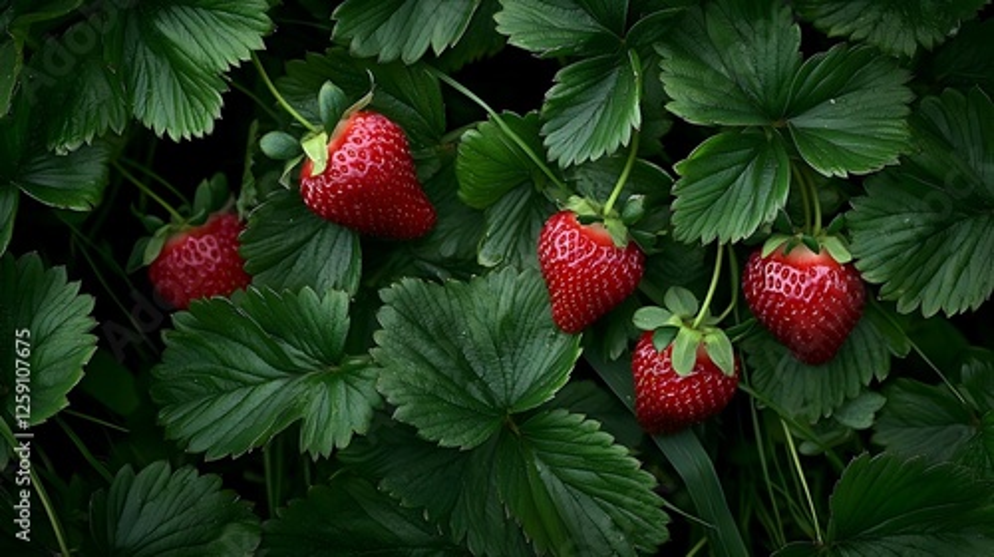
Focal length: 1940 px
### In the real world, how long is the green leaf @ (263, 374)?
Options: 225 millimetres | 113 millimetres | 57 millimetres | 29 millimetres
57 millimetres

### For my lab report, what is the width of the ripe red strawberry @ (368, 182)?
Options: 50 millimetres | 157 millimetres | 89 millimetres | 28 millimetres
28 millimetres

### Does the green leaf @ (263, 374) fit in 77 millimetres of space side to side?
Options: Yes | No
Yes

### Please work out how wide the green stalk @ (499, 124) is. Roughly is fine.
2 millimetres

